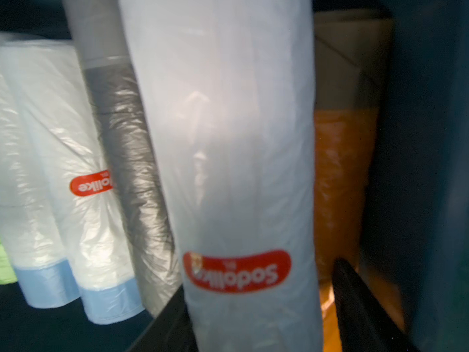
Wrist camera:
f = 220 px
In a mirror-image copy of this picture, where would the orange roll located at (341, 169) be relative to the grey roll located at (124, 127): right or left?
[A] right
[B] left
=> B
Which of the two gets the larger horizontal pixel coordinate, the grey roll located at (124, 127) or the orange roll located at (341, 169)?
[A] the orange roll
[B] the grey roll
=> A
